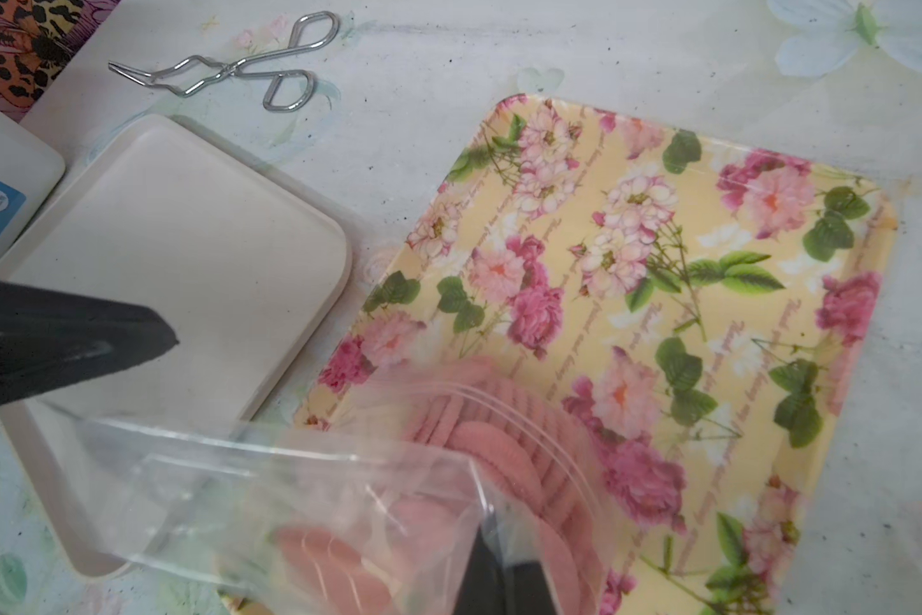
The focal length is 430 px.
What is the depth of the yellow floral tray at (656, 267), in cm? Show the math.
True size ≈ 21.9 cm
Edges: (370, 296), (827, 445)
Apparent size = √((827 - 370)² + (445 - 296)²) = 481 px
Depth = focal length × true size / apparent size = 430 × 21.9 / 481 = 19.6 cm
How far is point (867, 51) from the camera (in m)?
0.238
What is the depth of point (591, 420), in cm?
19.5
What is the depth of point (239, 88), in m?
0.388
